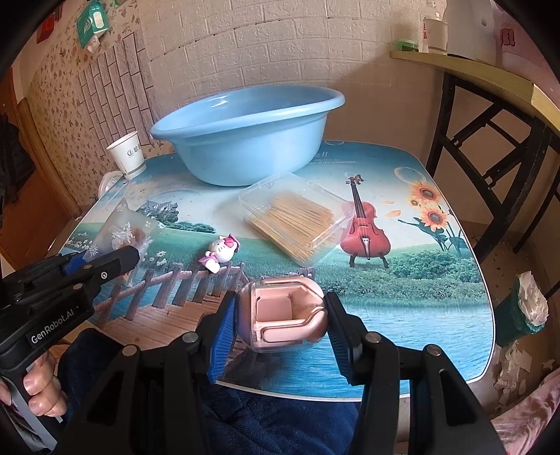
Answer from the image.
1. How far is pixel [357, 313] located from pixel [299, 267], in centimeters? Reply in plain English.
The Euclidean distance from pixel [357, 313] to pixel [299, 267] measures 5.7 centimeters.
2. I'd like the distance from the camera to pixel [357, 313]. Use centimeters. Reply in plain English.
The range from the camera to pixel [357, 313] is 13.4 centimeters.
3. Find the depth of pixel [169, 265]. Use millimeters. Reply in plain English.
The range from the camera to pixel [169, 265] is 179 millimeters.
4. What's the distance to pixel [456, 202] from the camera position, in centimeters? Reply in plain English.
In camera coordinates, pixel [456, 202] has a depth of 73.2 centimeters.
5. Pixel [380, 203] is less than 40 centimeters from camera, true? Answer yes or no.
Yes
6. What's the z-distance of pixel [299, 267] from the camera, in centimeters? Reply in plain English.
From where the picture was taken, pixel [299, 267] is about 16.6 centimeters away.
